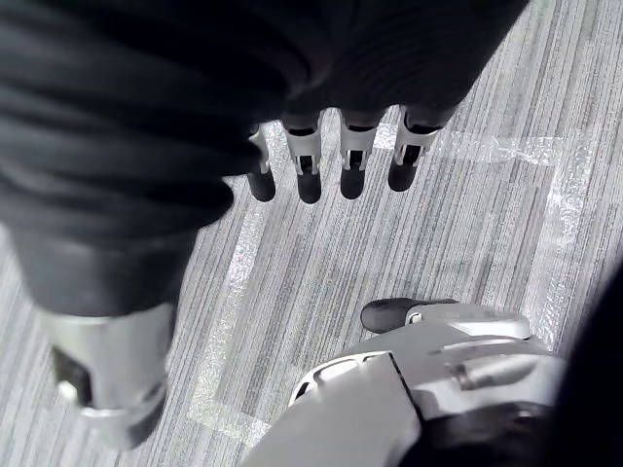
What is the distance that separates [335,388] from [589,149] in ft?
2.25

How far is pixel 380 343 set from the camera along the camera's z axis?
21.5 centimetres

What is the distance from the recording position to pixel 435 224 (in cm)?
58.6

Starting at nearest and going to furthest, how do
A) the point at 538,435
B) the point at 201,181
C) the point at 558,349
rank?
the point at 201,181, the point at 538,435, the point at 558,349

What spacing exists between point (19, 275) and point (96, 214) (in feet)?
3.65

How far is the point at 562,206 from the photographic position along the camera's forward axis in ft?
1.76

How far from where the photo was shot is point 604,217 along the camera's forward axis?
0.52m

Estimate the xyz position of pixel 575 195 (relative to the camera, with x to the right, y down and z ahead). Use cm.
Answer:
(49.9, -9.1, 53.5)

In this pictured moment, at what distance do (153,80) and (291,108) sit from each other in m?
0.05

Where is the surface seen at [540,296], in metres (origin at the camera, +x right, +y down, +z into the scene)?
(0.424, 0.092, 0.524)

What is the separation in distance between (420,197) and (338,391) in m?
0.53

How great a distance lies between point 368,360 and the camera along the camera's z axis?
190 mm

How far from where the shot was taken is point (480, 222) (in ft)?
1.86

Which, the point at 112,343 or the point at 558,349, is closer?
the point at 112,343

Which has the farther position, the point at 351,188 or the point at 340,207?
the point at 340,207

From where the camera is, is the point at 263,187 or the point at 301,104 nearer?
the point at 301,104

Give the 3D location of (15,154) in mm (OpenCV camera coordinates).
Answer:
(-47, -15, 47)

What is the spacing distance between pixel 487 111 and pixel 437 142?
112 millimetres

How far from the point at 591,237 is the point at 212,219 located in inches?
27.52

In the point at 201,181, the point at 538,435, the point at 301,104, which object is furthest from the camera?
the point at 538,435

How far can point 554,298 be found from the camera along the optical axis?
1.700ft

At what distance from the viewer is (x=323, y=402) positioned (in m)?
0.15

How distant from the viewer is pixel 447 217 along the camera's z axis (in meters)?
0.58
